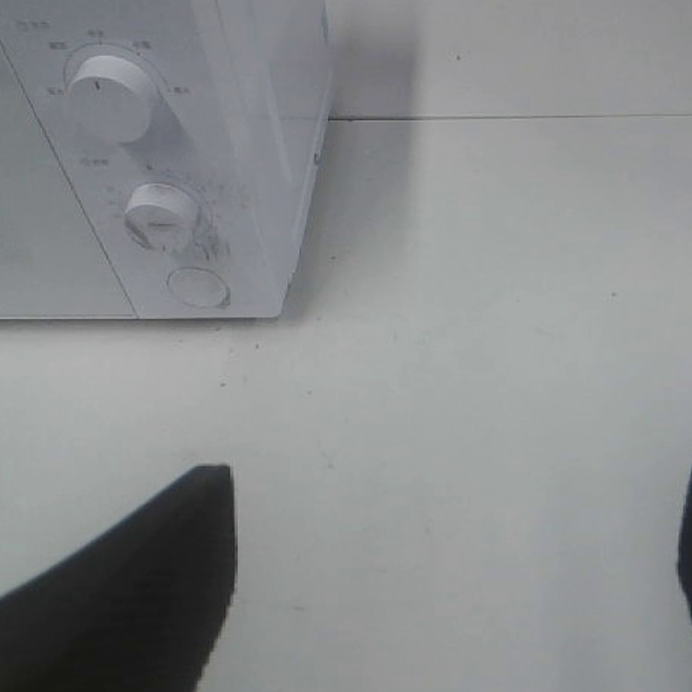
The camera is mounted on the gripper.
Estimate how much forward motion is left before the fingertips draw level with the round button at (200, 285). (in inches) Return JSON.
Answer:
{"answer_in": 13.5}
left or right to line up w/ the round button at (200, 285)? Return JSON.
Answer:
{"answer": "left"}
